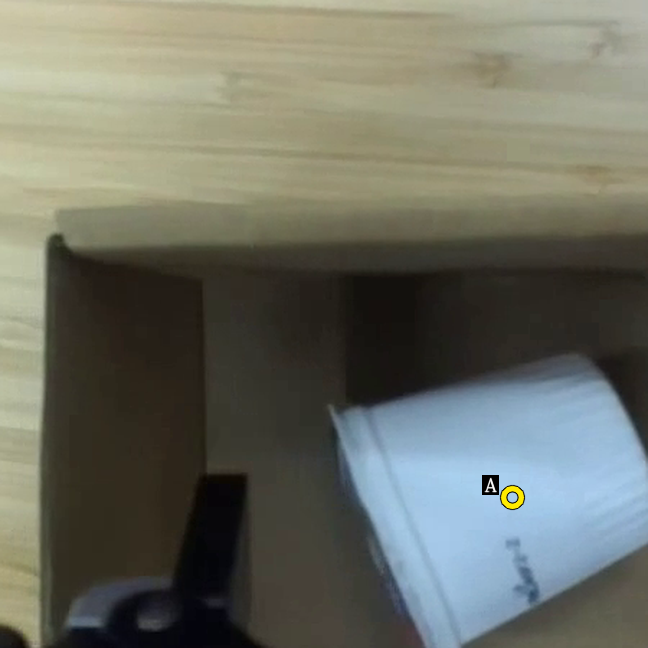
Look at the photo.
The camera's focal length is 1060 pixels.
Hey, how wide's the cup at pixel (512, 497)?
approx. 5 centimetres
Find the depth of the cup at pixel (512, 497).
approx. 17 centimetres
